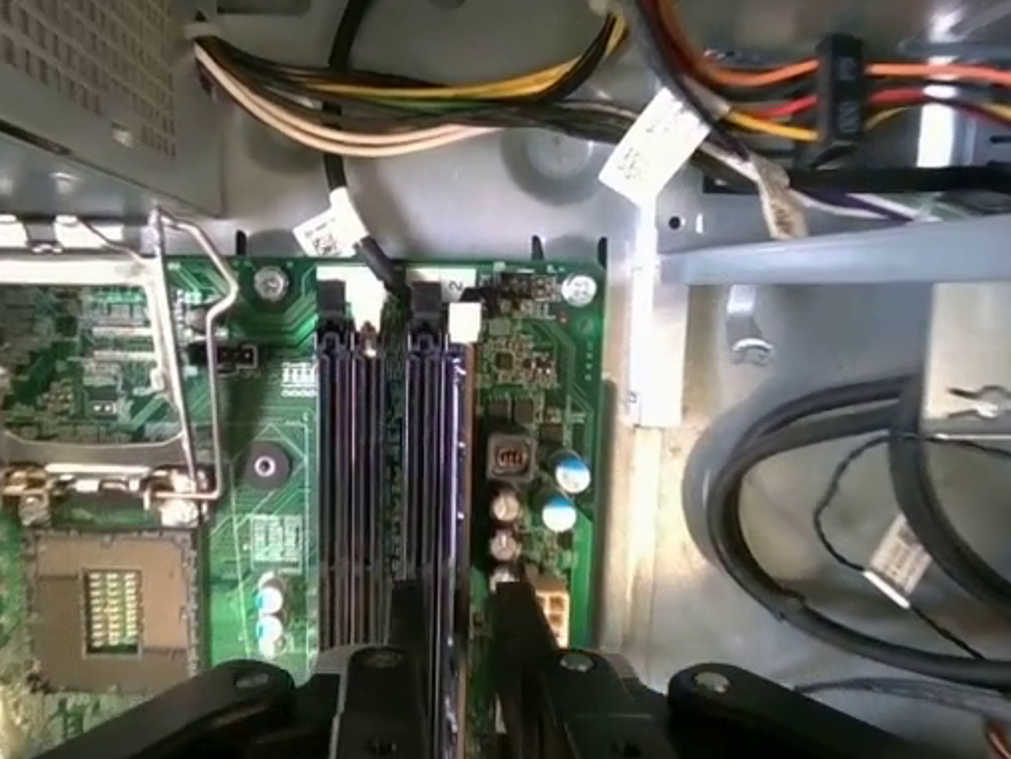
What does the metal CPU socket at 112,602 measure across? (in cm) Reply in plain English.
The estimated width of the metal CPU socket at 112,602 is 3.9 cm.
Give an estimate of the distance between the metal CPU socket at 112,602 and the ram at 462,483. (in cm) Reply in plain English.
The direct distance between the metal CPU socket at 112,602 and the ram at 462,483 works out to 9.1 cm.
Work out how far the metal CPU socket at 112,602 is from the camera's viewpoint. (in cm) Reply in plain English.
The depth of the metal CPU socket at 112,602 is 19.2 cm.
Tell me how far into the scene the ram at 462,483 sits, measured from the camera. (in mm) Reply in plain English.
The depth of the ram at 462,483 is 180 mm.
